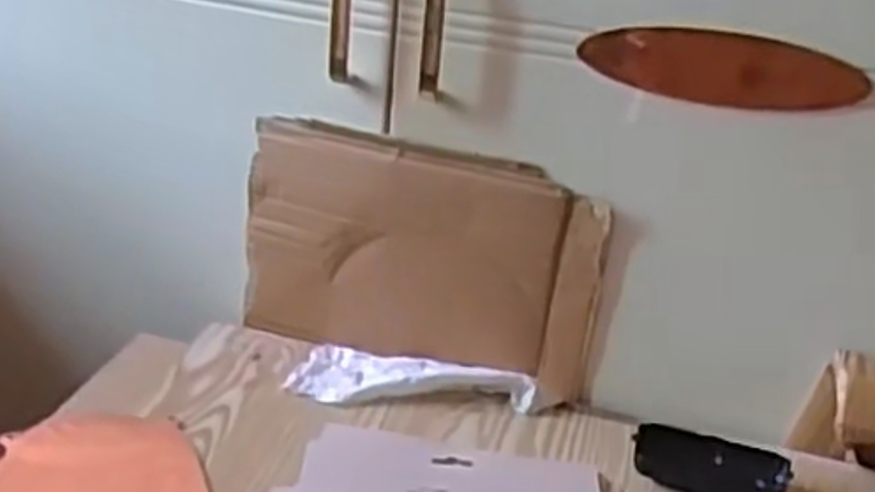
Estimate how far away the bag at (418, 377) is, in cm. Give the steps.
Edge pixels: (292, 369), (534, 404)
Real span ≈ 18.3 cm
Span in pixels = √((534 - 292)² + (404 - 369)²) = 245 px
Focal length ≈ 1160 px
Depth = focal length × real span / span in pixels = 1160 × 18.3 / 245 = 86.6 cm
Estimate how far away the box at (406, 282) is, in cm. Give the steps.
Edge pixels: (246, 230), (599, 302)
Real span ≈ 27.4 cm
Span in pixels = √((599 - 246)² + (302 - 230)²) = 360 px
Depth = focal length × real span / span in pixels = 1160 × 27.4 / 360 = 88.3 cm
